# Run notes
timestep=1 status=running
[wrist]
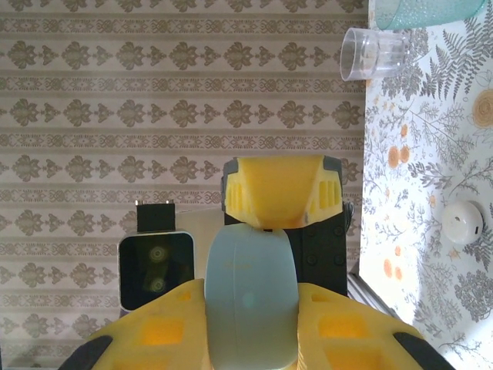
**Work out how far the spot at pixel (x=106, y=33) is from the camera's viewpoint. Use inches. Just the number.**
29.4

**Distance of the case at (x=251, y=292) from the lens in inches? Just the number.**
3.3

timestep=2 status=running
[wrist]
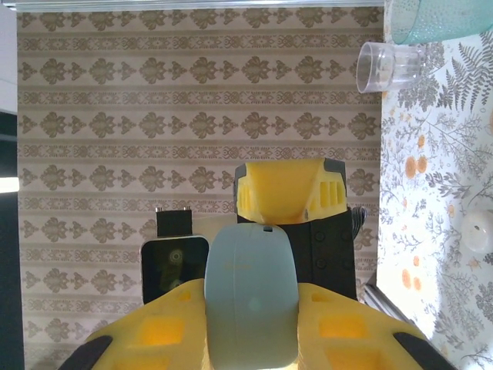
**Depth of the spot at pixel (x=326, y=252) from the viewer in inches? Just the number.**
6.8

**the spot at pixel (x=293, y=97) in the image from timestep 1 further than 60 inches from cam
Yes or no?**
no

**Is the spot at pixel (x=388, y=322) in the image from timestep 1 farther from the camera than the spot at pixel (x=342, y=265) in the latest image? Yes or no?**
no

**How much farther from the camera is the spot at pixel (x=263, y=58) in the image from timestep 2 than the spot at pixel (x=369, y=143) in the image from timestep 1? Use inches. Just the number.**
4.8

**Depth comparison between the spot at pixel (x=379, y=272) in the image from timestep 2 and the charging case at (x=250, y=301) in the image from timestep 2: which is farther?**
spot at pixel (x=379, y=272) in the image from timestep 2

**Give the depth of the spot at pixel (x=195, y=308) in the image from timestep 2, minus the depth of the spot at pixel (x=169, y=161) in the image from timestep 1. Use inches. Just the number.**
-27.3

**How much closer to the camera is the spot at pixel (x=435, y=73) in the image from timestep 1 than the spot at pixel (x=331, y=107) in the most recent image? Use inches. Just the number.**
13.9

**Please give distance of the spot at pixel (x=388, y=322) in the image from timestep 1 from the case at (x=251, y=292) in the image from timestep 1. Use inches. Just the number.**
1.4

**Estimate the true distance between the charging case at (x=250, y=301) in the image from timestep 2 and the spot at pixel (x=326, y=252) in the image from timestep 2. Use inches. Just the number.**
4.0

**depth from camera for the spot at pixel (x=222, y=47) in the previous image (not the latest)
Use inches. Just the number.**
29.3

